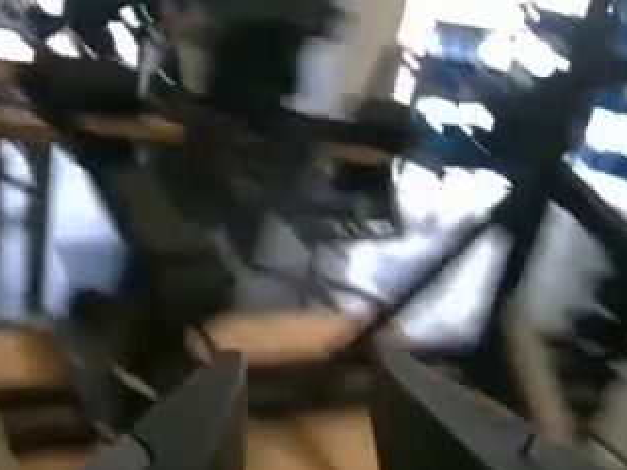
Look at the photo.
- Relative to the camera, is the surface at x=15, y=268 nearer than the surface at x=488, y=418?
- no
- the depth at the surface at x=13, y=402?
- 49.7 centimetres
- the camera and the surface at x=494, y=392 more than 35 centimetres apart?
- yes
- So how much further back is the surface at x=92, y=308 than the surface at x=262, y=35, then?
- 13.5 centimetres
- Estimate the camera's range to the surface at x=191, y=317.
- 49.7 centimetres
